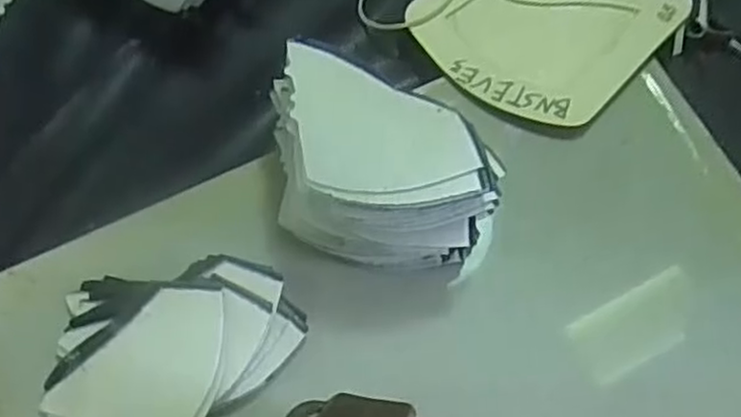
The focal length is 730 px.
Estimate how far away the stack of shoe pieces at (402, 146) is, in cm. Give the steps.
Edges: (270, 95), (499, 202)
Physical span ≈ 11.6 cm
Span in the image = √((499 - 270)² + (202 - 95)²) = 253 px
Distance from the camera = focal length · physical span / span in the image = 730 · 11.6 / 253 = 33.5 cm
